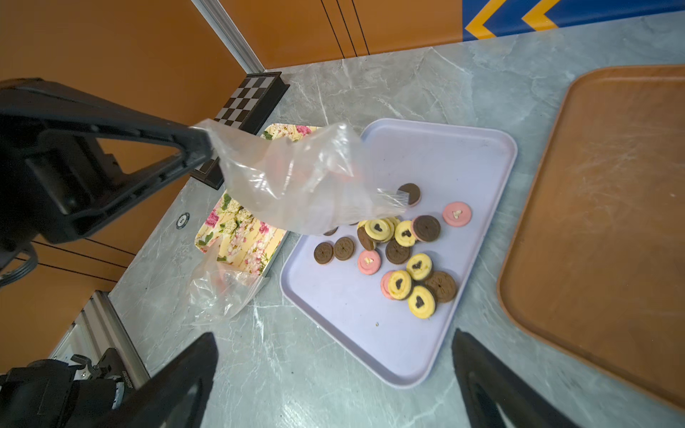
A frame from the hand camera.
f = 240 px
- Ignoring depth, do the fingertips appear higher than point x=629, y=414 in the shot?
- yes
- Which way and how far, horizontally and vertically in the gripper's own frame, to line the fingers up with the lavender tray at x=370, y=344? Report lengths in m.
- 0.039 meters right; 0.162 meters down
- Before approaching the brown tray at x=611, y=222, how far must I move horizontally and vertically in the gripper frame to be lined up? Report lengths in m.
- 0.260 meters right; 0.024 meters down
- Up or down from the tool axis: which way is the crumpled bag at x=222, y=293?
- down
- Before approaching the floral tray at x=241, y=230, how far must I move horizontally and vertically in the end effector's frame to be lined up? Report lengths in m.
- 0.181 meters left; 0.149 meters down
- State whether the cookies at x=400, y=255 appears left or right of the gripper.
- right
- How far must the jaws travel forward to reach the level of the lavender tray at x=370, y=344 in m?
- about 0.117 meters
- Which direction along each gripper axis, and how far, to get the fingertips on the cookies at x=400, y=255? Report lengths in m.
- 0.078 meters right; 0.091 meters down; 0.177 meters forward
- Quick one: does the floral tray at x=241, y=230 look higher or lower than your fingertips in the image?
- higher
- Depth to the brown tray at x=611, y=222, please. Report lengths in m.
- about 0.226 meters
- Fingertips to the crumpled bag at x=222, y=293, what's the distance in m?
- about 0.294 meters
